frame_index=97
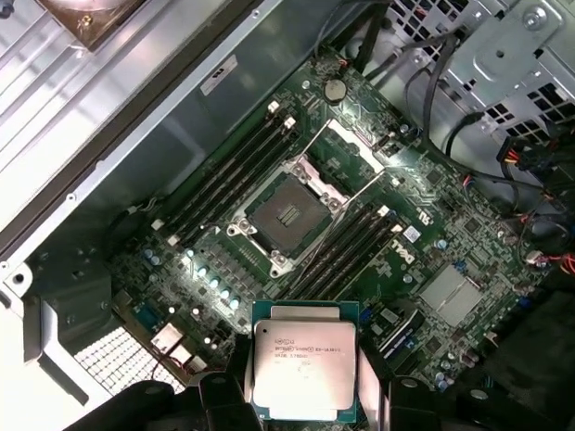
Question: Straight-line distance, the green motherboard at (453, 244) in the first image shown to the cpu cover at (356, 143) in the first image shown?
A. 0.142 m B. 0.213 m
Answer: A

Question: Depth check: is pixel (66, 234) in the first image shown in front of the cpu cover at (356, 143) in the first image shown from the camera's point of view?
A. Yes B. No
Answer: A

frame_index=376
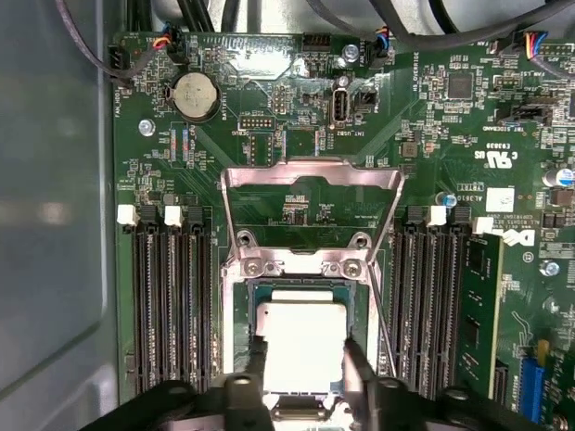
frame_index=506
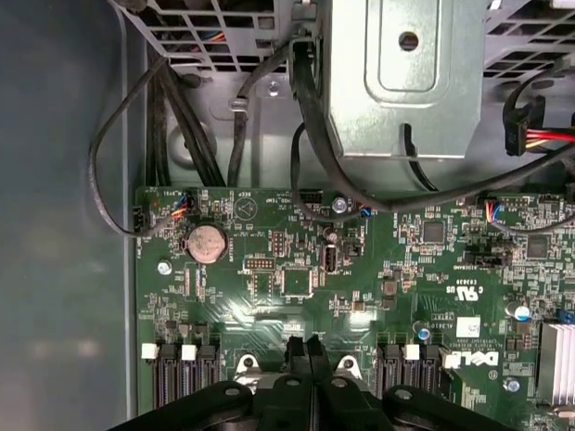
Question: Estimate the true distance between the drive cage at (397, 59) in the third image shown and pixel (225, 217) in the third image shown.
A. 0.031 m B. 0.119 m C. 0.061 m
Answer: B

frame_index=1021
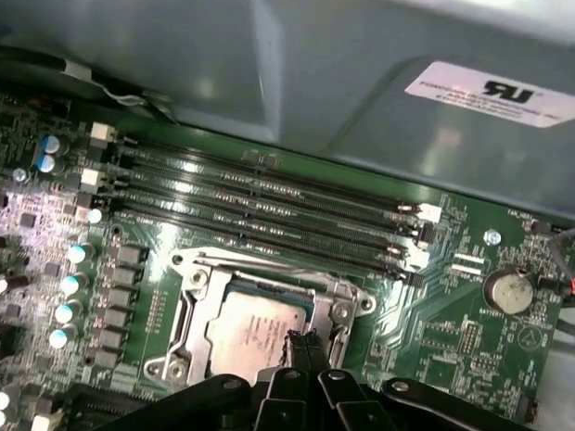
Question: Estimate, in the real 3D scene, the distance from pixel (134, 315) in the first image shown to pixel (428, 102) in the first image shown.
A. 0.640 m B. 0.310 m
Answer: B

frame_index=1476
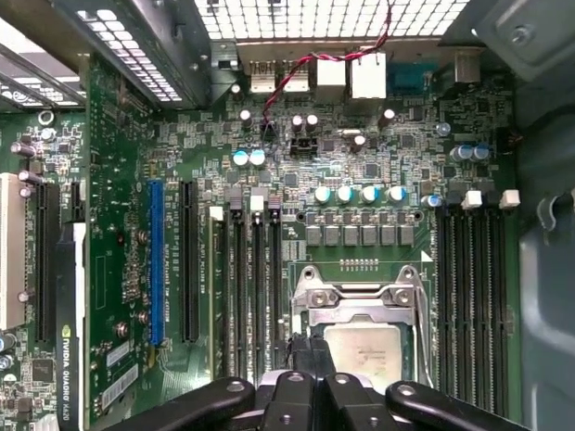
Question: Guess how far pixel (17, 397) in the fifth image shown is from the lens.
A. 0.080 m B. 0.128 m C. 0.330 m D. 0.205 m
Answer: D

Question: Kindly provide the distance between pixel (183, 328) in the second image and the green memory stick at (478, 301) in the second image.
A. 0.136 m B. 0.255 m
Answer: A

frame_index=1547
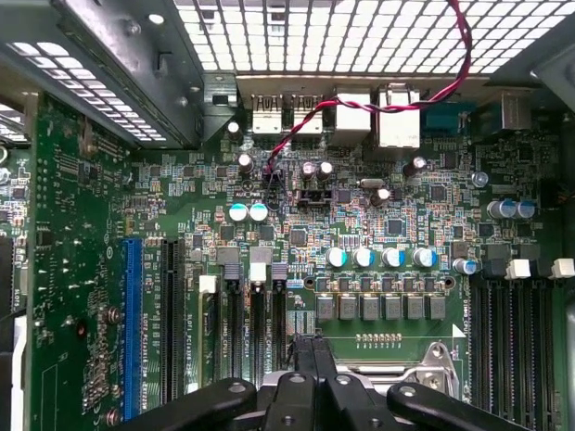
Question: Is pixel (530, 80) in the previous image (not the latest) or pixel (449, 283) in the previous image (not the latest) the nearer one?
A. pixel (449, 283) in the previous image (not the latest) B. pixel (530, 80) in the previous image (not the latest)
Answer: B

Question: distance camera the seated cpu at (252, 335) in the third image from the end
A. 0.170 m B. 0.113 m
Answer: A

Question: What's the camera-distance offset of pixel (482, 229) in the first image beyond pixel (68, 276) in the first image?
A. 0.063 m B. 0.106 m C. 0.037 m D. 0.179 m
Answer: B

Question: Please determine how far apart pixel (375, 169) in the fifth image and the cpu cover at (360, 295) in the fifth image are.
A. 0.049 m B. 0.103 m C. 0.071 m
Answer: C

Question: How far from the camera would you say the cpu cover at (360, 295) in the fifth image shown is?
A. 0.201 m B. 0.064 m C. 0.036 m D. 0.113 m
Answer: A

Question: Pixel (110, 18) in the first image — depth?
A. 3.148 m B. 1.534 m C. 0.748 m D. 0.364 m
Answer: D

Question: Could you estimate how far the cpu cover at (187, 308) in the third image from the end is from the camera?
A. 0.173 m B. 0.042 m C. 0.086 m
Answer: A

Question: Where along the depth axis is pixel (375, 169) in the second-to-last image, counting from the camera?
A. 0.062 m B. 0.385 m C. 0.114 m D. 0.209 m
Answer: D

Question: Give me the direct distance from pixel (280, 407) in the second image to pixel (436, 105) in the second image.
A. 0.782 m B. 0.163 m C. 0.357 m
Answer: B

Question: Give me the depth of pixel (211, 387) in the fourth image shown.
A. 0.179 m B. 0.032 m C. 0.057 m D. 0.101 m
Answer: D

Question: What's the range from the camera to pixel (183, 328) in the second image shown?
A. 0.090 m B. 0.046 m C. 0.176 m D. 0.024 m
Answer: C

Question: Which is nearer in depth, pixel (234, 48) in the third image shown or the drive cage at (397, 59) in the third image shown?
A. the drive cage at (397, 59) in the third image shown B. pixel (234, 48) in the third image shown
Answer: A

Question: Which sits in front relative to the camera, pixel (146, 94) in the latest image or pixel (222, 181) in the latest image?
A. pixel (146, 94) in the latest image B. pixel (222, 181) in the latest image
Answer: A

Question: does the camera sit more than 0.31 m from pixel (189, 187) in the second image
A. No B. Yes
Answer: A

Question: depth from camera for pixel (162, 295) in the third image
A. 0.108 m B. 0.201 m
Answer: B

